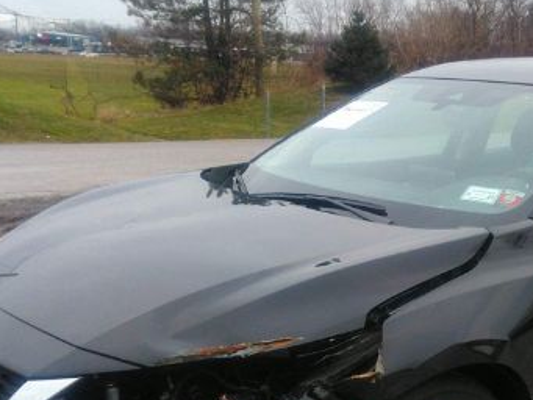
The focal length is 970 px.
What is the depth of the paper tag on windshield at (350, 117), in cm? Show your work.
Edge pixels: (312, 126), (388, 102)
True size ≈ 35.7 cm
Size in pixels = sqrt((388 - 312)^2 + (126 - 102)^2) = 80 px
Distance from the camera = focal length * true size / size in pixels = 970 * 35.7 / 80 = 432.9 cm
